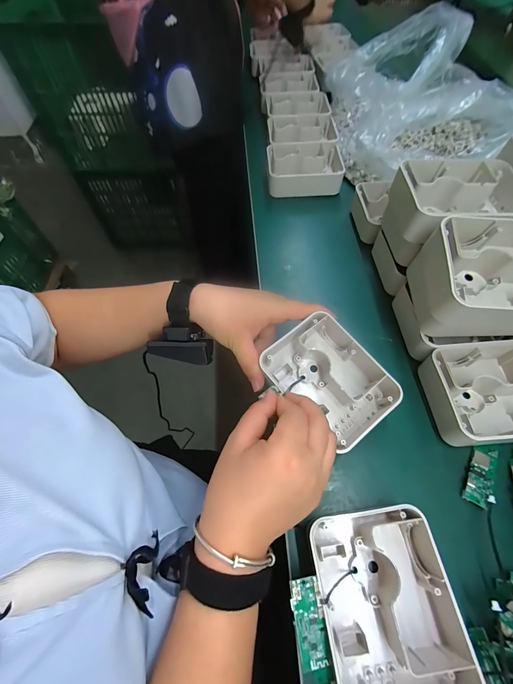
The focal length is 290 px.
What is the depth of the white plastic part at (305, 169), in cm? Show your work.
Edges: (268, 169), (344, 169)
Real size ≈ 13.7 cm
Apparent size = 344 - 268 = 76 px
Depth = focal length × real size / apparent size = 290 × 13.7 / 76 = 52.3 cm
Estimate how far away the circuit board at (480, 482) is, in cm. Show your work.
Edges: (489, 447), (485, 510)
Real size ≈ 6.3 cm
Apparent size = √((489 - 485)² + (510 - 447)²) = 63 px
Depth = focal length × real size / apparent size = 290 × 6.3 / 63 = 29.0 cm
